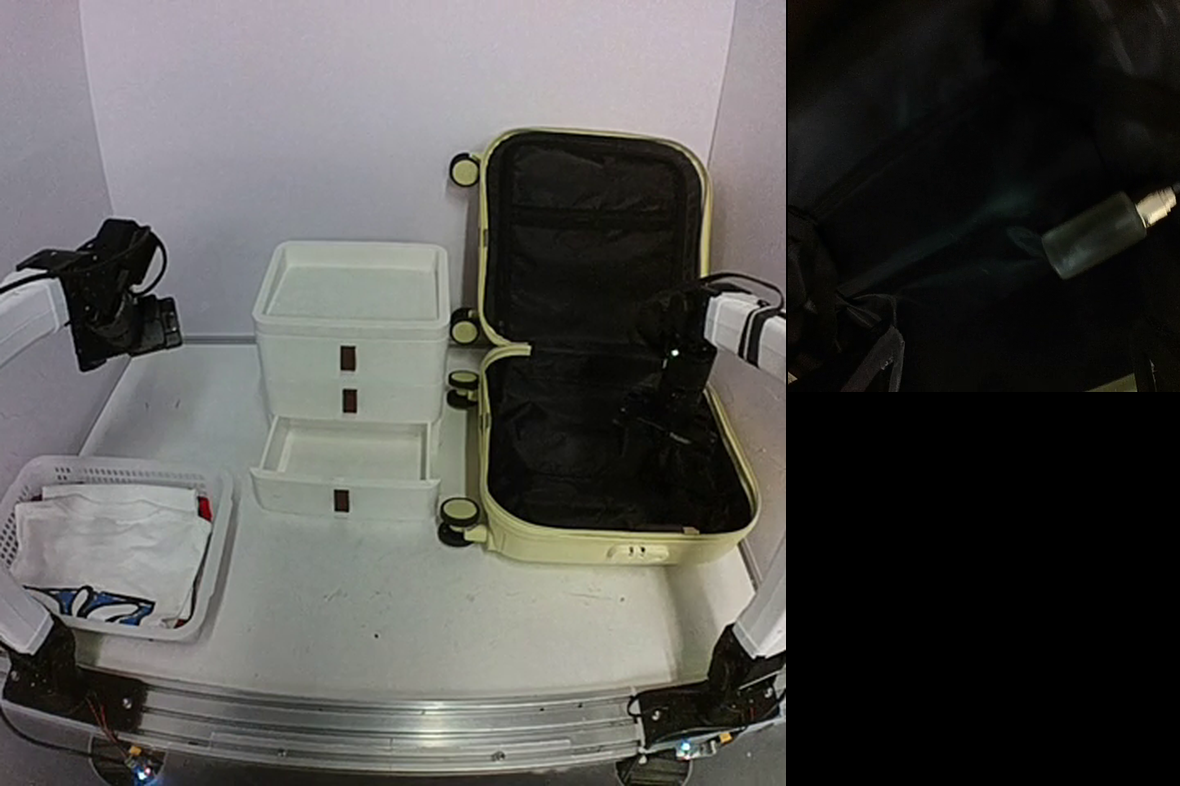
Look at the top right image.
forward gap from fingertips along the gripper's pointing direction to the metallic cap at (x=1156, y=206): 0.093 metres
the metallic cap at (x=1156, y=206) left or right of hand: Right
